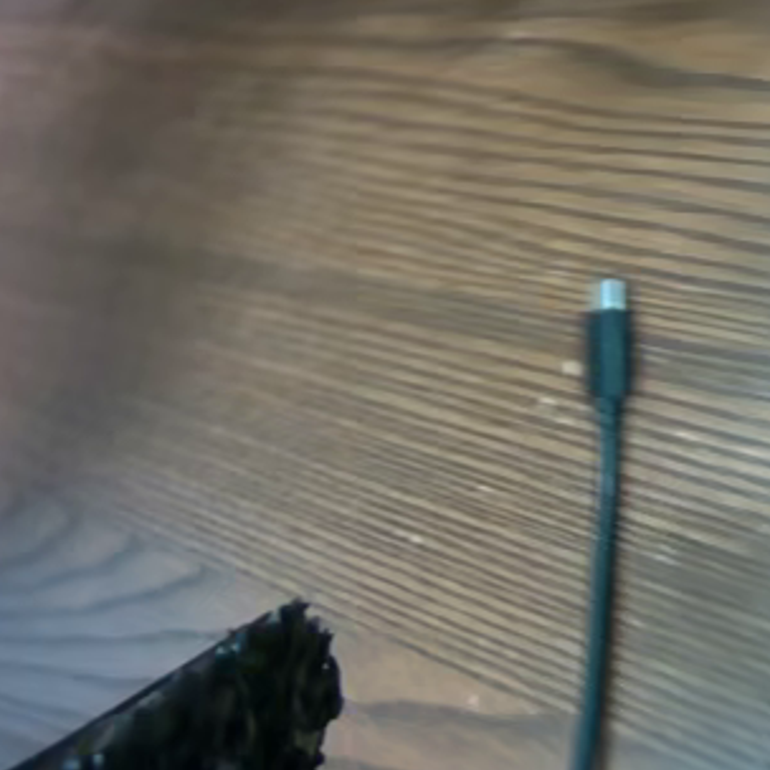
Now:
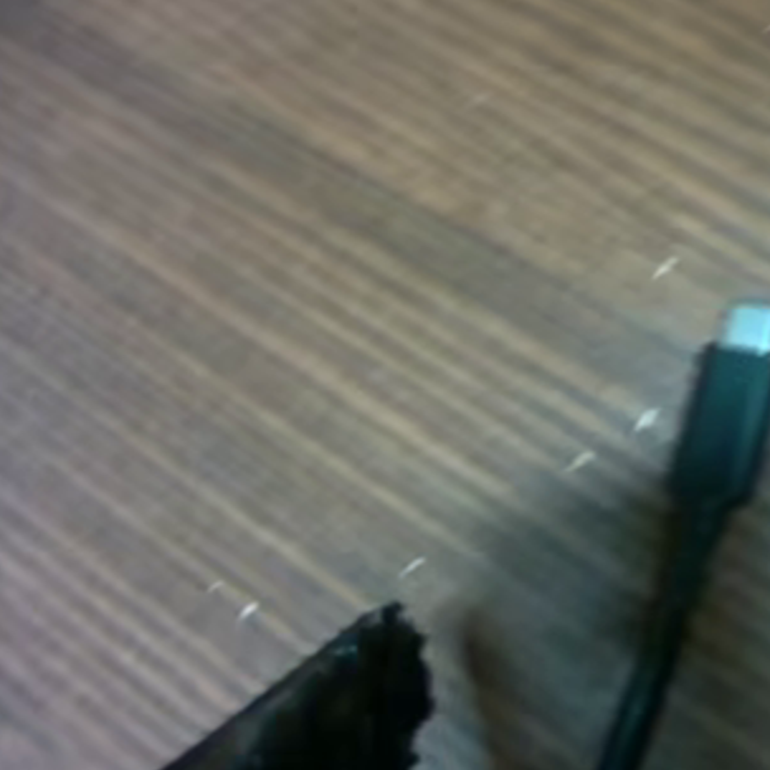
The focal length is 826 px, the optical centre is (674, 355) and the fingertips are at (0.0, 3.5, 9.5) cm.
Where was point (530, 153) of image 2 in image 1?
[468, 236]
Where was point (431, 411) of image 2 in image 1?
[464, 404]
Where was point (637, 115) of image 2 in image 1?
[516, 189]
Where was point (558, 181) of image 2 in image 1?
[486, 247]
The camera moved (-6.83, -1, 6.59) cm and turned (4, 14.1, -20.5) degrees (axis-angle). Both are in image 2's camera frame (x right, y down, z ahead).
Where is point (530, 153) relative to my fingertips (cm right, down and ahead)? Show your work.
Same point in image 1: (468, 236)
Lens distortion: small
With the camera's turn undone = (468, 236) rotated by (-4, -14.1, 20.5) degrees = (293, 178)
Parallax in x = 293 - 530 = -237 px
Pixels from centre = 293 - 674 = -381 px
Depth = (focal length * move right - pixels from centre * move ahead) / parallax = (826 * (-6.83) - (-381) * 6.59) / (-237) = (-5641.58 - (-2510.79)) / (-237) = -3130.79 / (-237) = 13.2 cm
Right of the camera = (x - centre x) * depth / focal length = (530 - 674) * 13.2 / 826 = -2.3 cm
Down from the camera = (y - centre y) * depth / focal length = (153 - 355) * 13.2 / 826 = -3.2 cm
Offset = (right, down, depth) - fingertips = (-2.3, -3.2, 13.2) - (0.0, 3.5, 9.5) = (-2.3, -6.7, 3.7) cm
Would closing now pinch that exact spot? no
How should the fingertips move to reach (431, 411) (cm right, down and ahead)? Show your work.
Same point in image 1: (464, 404)
Lens distortion: small
With the camera's turn undone = (464, 404) rotated by (-4, -14.1, 20.5) degrees = (216, 345)
Parallax in x = 216 - 431 = -215 px
Pixels from centre = 216 - 674 = -458 px
Depth = (focal length * move right - pixels from centre * move ahead) / parallax = (826 * (-6.83) - (-458) * 6.59) / (-215) = (-5641.58 - (-3018.22)) / (-215) = -2623.36 / (-215) = 12.2 cm
Right of the camera = (x - centre x) * depth / focal length = (431 - 674) * 12.2 / 826 = -3.6 cm
Down from the camera = (y - centre y) * depth / focal length = (411 - 355) * 12.2 / 826 = 0.8 cm
Offset = (right, down, depth) - fingertips = (-3.6, 0.8, 12.2) - (0.0, 3.5, 9.5) = (-3.6, -2.7, 2.7) cm
Would closing now pinch that exact spot? no
